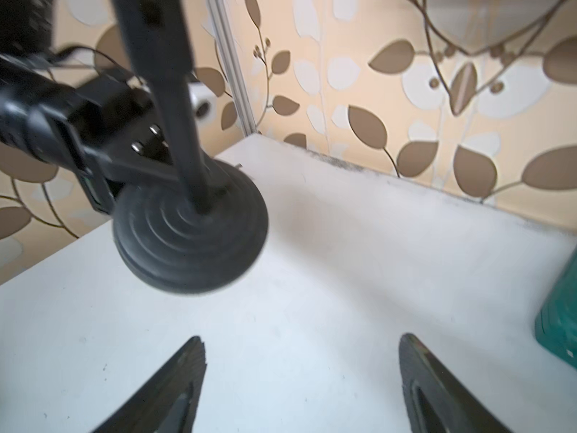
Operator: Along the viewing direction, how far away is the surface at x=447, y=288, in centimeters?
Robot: 32.9 cm
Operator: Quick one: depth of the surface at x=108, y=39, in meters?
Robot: 0.523 m
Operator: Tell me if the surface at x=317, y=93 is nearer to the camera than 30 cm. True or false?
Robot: false
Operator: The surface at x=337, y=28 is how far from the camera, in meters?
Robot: 0.446 m
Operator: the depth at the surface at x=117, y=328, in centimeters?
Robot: 38.3 cm
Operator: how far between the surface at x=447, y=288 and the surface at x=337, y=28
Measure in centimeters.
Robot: 45.7 cm
